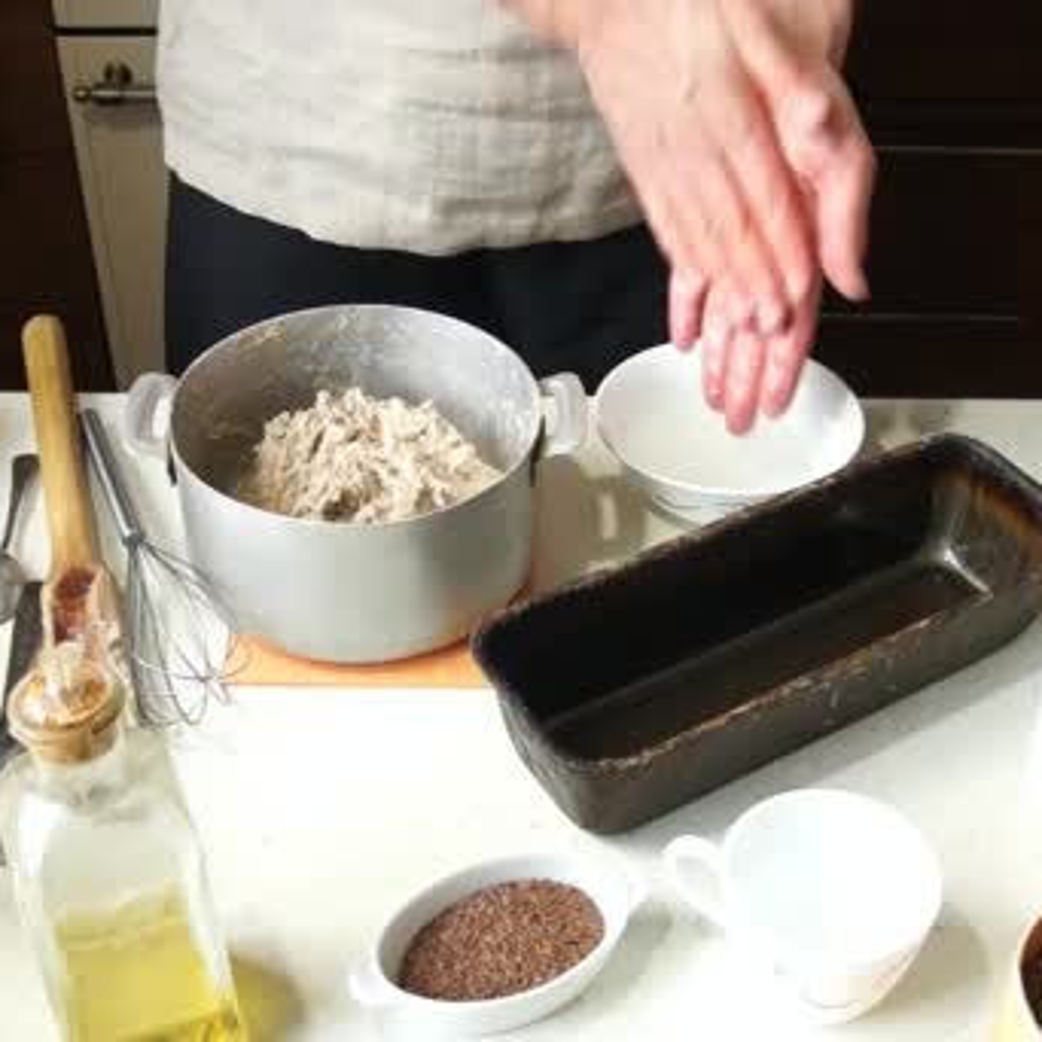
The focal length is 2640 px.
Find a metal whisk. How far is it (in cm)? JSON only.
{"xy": [163, 610], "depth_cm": 130.2}
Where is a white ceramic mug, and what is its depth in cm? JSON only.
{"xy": [818, 894], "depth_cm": 115.7}
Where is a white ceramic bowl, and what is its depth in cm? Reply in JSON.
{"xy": [705, 443], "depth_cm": 141.6}
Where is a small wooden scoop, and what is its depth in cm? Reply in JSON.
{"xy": [68, 498], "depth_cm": 130.5}
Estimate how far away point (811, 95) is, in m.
1.212
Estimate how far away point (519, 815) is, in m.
1.211
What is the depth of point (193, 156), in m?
1.505
